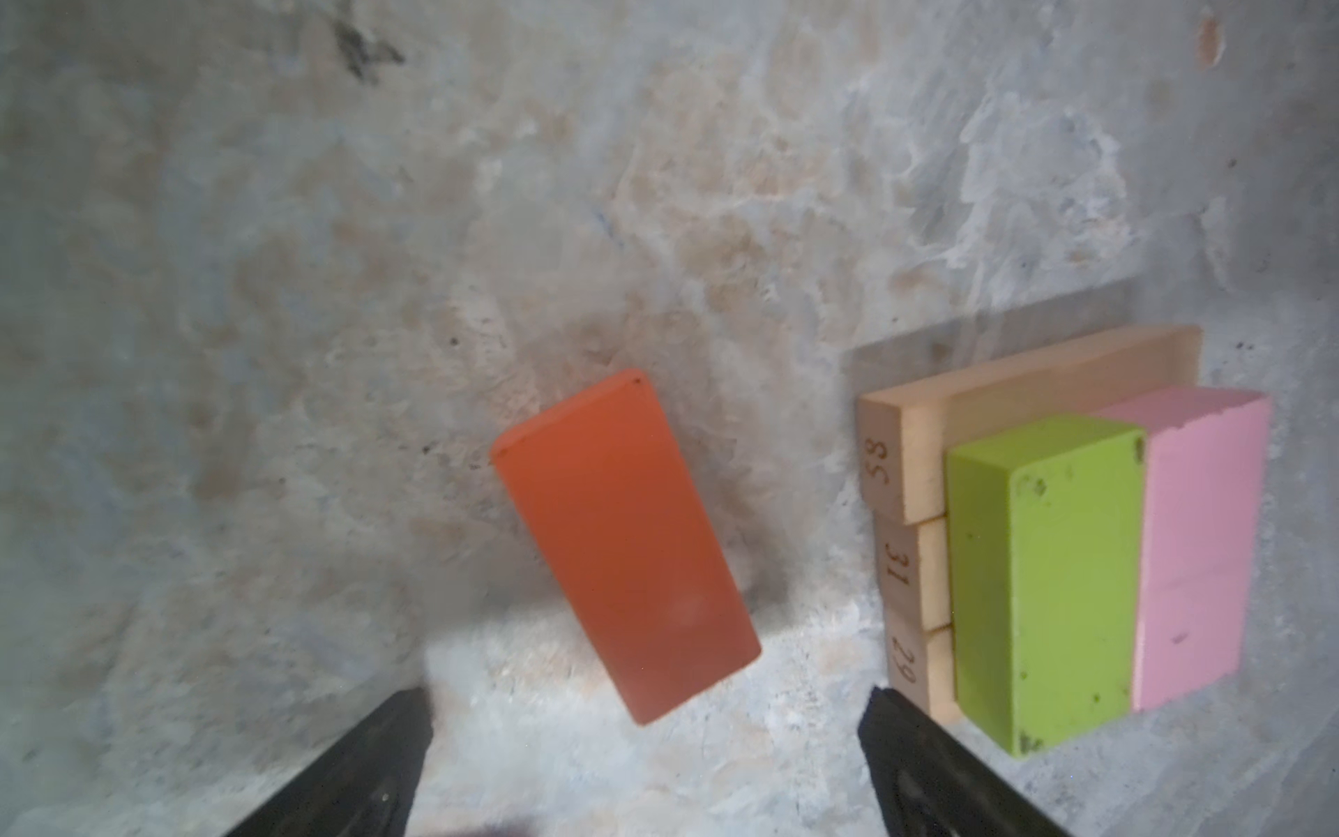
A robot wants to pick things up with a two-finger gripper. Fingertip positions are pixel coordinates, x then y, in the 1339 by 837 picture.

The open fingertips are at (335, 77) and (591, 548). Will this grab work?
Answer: No

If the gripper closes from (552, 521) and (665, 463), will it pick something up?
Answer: No

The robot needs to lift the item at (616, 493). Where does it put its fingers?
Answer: [[515, 604], [741, 476]]

